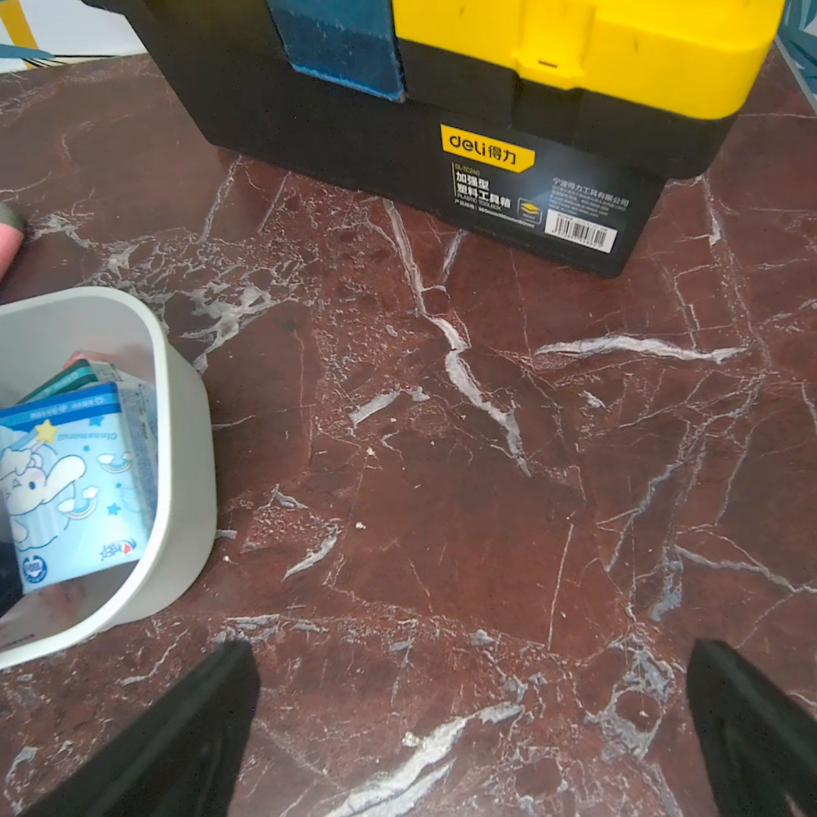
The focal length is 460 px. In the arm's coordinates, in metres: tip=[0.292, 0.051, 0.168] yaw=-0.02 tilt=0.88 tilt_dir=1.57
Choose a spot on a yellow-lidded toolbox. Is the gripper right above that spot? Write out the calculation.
Yellow-lidded toolbox: pixel (534, 41)
Spot straight below the gripper: (479, 639)
Gap right in the image ≈ 0.024 m
Gap up in the image ≈ 0.204 m
Image right, in the arm's axes = (cos(yaw), sin(yaw)) = (cos(-0.02), sin(-0.02)) = (1.000, -0.020)
Image up, in the arm's axes = (-sin(yaw), cos(yaw)) = (0.020, 1.000)
Move = gap right · image right + gap up · image up = 0.024 · (1.000, -0.020) + 0.204 · (0.020, 1.000) = (0.028, 0.204) m
Goal = tip + move = (0.292, 0.051) + (0.028, 0.204) = (0.320, 0.255) m
Distance to move = √(0.028² + 0.204²) = 0.206 m
Lined up (within 0.02 m)? 0.206 ≥ 0.02, so no
